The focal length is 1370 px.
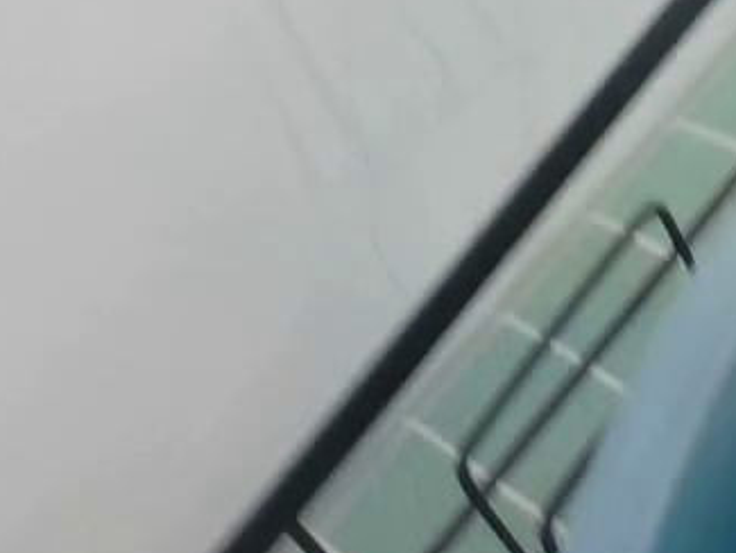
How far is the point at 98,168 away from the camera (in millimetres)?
396

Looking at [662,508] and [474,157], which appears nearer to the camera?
[662,508]

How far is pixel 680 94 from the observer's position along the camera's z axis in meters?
0.528

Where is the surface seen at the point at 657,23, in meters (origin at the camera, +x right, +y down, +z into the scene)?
(0.073, -0.064, 0.341)

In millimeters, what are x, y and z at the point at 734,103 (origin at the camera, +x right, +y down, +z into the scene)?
(139, -66, 512)

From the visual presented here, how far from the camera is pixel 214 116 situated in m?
0.413

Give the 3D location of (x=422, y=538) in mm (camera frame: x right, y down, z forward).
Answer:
(18, 86, 458)

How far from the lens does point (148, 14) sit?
38.7cm

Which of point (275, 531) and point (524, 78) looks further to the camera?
point (524, 78)

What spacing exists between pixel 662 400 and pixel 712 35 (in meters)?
0.368

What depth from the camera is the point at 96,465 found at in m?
0.434

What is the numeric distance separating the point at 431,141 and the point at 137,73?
119 mm

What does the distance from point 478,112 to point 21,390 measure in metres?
0.181

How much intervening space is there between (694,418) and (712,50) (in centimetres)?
37.5

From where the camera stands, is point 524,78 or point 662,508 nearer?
point 662,508

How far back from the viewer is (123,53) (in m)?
0.387

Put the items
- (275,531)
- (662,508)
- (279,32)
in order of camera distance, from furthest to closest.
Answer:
(279,32)
(275,531)
(662,508)

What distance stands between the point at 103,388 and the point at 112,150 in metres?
0.076

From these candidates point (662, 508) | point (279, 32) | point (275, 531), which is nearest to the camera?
point (662, 508)

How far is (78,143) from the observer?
1.276ft

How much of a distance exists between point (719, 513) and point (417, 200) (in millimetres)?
302

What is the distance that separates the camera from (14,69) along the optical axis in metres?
0.371

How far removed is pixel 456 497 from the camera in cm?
46.0
